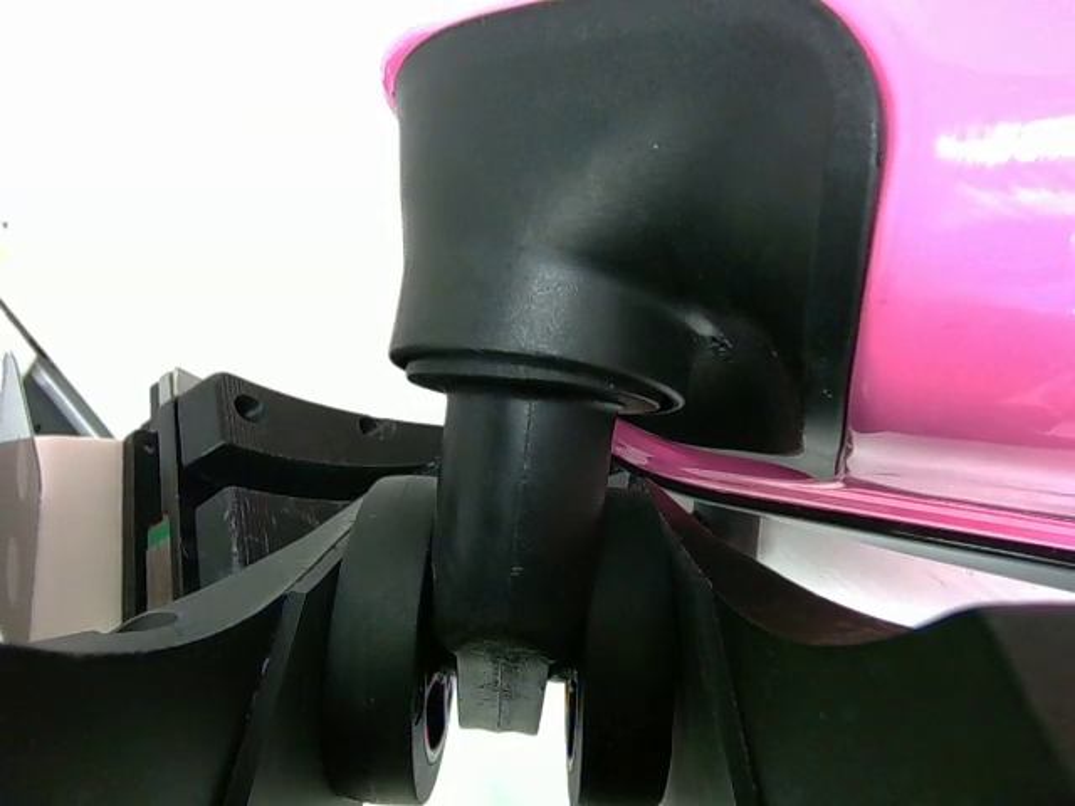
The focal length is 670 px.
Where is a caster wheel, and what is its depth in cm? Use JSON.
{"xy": [387, 696], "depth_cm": 9.2}
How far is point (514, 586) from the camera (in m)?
0.09
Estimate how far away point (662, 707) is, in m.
0.09
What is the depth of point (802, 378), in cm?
10.3
